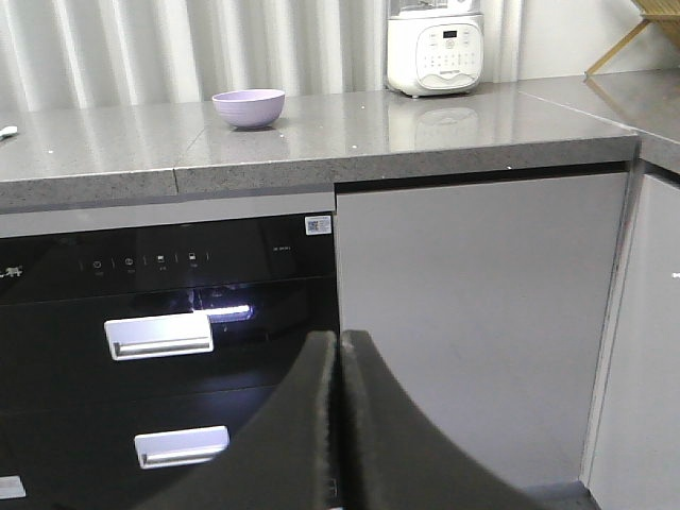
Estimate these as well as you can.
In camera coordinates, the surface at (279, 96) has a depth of 95 cm.
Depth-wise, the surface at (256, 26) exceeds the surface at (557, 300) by 40 cm.
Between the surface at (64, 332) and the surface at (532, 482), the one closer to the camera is the surface at (64, 332).
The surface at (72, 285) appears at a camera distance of 82 cm.
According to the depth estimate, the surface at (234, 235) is 81 cm from the camera.
